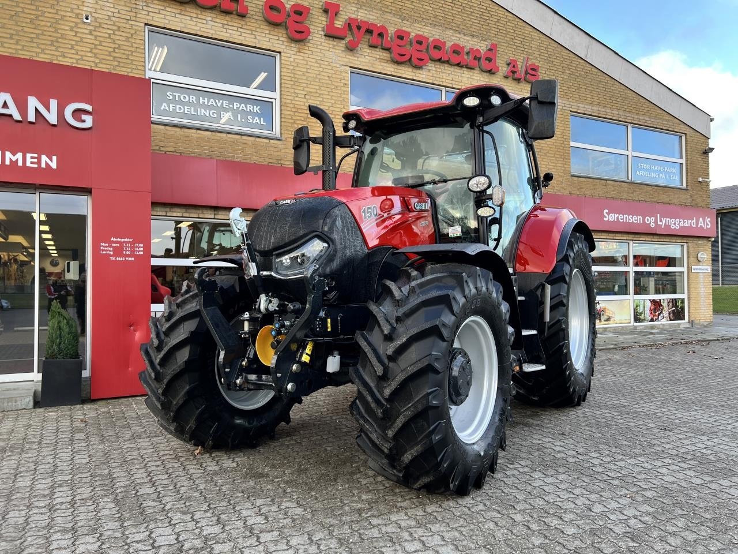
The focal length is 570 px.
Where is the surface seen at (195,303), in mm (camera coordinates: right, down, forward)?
(-1250, 193, 4074)

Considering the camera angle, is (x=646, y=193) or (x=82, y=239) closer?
(x=82, y=239)

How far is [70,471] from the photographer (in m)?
4.05

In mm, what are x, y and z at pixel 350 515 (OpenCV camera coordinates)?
(-102, 1335, 3172)

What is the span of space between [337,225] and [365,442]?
4.42 ft

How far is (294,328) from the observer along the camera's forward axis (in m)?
3.35

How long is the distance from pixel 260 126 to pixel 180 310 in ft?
18.3

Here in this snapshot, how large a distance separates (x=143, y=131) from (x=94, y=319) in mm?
2307

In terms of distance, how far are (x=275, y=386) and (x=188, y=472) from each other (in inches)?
43.3

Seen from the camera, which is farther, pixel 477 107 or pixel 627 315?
pixel 627 315

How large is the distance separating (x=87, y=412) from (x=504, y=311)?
183 inches

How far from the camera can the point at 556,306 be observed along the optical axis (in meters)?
5.16

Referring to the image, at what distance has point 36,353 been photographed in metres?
6.86

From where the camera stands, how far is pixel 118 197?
670 cm

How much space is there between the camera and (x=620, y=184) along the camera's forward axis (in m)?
13.5

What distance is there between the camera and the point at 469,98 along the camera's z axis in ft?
14.0

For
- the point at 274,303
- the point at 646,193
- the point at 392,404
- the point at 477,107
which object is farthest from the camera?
the point at 646,193

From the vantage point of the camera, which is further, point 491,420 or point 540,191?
point 540,191

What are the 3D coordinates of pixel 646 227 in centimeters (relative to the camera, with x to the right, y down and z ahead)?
(673, -121, 1373)

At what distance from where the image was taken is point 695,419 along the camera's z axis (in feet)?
17.5

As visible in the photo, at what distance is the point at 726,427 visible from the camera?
5051 mm

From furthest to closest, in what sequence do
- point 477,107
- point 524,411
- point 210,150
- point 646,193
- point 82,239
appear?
1. point 646,193
2. point 210,150
3. point 82,239
4. point 524,411
5. point 477,107

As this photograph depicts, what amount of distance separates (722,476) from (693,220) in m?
12.8
